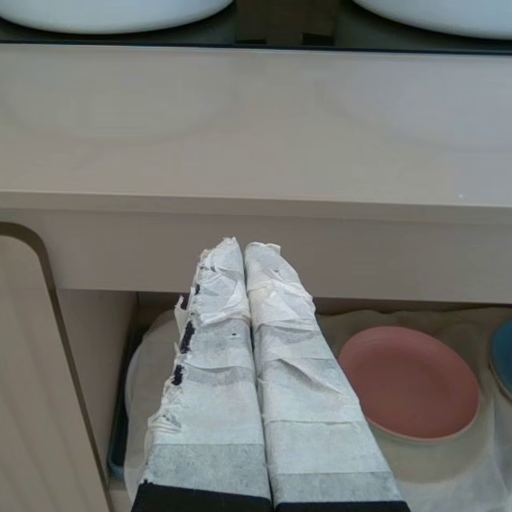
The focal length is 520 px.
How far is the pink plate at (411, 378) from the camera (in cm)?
77.8
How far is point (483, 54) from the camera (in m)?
0.54
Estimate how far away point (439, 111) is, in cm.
45.4
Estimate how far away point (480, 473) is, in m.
0.67
